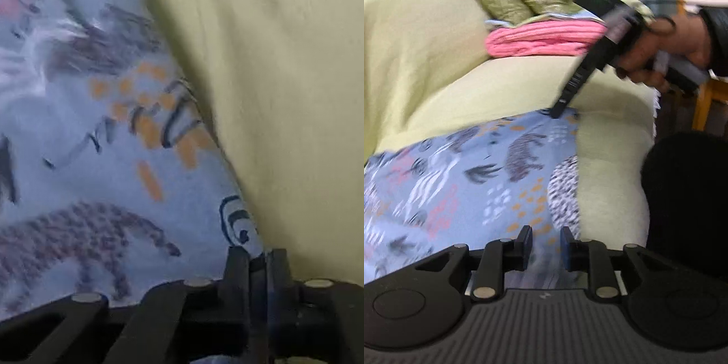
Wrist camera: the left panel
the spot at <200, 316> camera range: 9.7 centimetres.
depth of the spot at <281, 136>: 27.0 centimetres.
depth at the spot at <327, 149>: 25.7 centimetres.
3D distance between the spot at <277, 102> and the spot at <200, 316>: 20.5 centimetres.
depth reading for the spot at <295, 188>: 25.2 centimetres.
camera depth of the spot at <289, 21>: 31.3 centimetres.
